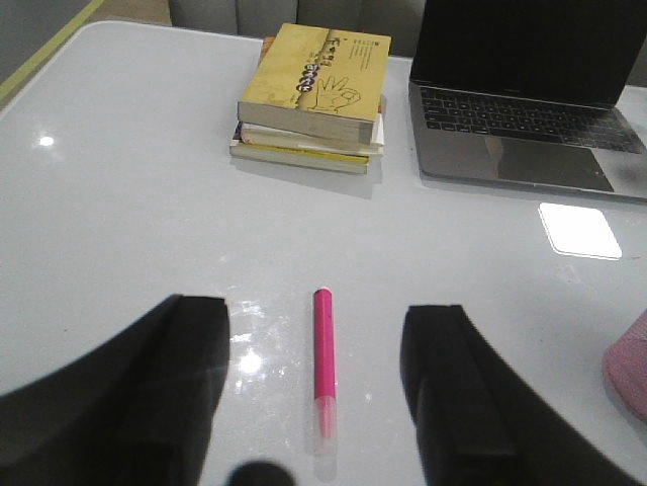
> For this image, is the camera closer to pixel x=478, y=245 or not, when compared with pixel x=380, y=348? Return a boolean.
false
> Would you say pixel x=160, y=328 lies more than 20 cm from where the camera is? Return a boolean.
false
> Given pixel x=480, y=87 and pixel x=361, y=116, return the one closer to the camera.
pixel x=361, y=116
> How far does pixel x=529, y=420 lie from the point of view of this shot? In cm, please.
7.7 cm
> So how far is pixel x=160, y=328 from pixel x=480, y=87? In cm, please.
68.7 cm
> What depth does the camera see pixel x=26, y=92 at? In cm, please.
58.9 cm
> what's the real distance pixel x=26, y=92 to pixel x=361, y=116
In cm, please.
39.9 cm
